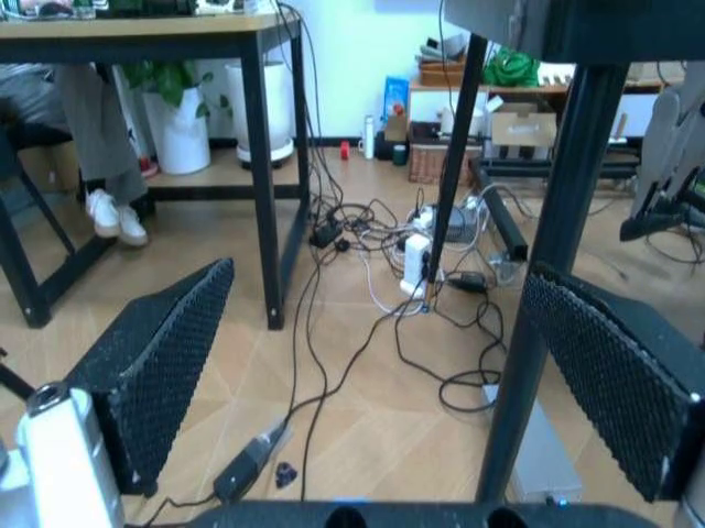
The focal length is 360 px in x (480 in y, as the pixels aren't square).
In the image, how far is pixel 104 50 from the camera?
0.922 metres

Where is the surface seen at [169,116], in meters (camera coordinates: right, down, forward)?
(-1.148, -0.714, 2.229)

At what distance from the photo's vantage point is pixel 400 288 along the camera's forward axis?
1.403 m

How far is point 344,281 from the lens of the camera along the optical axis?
1.443 metres

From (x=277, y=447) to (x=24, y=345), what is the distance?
97.4cm

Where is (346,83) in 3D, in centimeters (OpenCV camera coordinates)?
(-3.9, -100.0, 258.0)

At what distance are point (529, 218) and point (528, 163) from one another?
1.071 feet

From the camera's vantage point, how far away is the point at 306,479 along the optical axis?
2.785 ft

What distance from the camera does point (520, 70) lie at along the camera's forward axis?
216.1cm

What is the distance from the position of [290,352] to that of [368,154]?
5.320 feet

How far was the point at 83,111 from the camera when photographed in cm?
133.6

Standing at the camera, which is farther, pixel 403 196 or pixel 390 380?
pixel 403 196

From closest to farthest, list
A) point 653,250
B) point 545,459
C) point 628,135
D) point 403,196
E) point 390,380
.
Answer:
1. point 545,459
2. point 390,380
3. point 653,250
4. point 403,196
5. point 628,135

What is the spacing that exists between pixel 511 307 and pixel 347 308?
598 mm

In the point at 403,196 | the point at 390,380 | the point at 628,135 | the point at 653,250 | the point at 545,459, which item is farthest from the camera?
the point at 628,135

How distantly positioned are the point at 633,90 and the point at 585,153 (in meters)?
2.537

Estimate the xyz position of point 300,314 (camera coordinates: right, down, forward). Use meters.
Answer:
(-0.187, 0.127, 1.297)

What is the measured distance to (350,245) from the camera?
64.86 inches

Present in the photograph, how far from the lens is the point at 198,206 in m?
2.013

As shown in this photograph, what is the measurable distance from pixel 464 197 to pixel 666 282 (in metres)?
0.936

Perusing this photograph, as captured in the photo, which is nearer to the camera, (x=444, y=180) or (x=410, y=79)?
(x=444, y=180)

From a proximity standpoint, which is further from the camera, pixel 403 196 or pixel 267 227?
pixel 403 196

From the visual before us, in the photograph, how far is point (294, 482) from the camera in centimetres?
84.2
